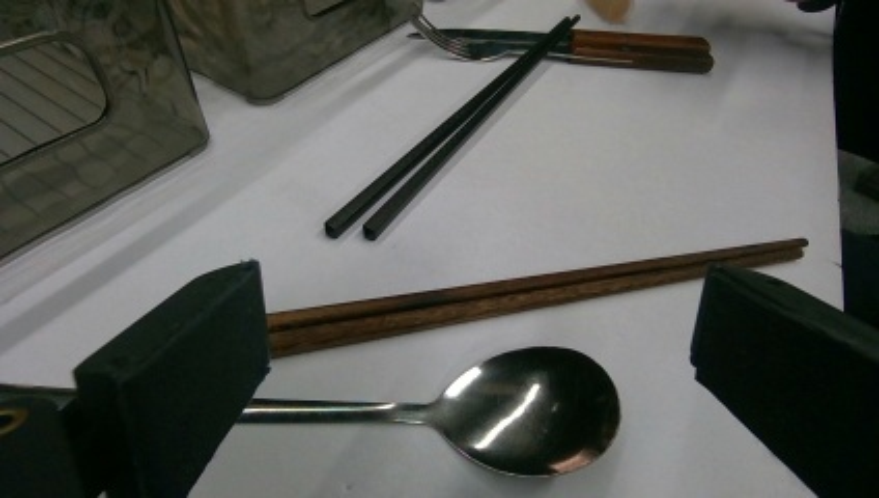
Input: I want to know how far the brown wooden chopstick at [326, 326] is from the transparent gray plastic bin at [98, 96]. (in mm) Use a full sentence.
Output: The estimated distance from the transparent gray plastic bin at [98, 96] to the brown wooden chopstick at [326, 326] is 109 millimeters.
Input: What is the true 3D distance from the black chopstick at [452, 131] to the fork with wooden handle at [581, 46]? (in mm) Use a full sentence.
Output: Taking depth into account, the black chopstick at [452, 131] and the fork with wooden handle at [581, 46] are 125 millimeters apart.
